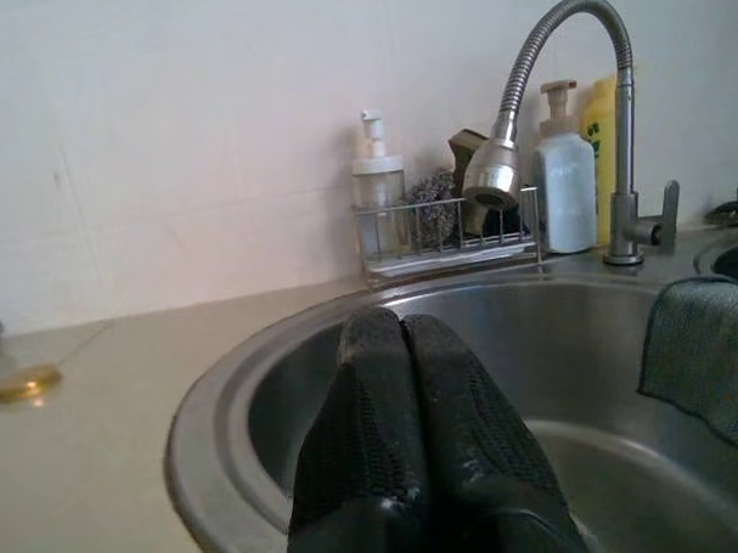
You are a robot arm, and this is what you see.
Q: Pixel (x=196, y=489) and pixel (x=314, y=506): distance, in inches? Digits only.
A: 8.2
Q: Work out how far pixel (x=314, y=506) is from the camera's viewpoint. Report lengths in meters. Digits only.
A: 0.059
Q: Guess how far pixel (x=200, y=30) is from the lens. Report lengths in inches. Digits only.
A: 19.8
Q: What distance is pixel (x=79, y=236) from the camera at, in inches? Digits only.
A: 21.0
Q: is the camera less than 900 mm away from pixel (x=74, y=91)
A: Yes
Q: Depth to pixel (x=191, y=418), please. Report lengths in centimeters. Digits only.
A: 30.7
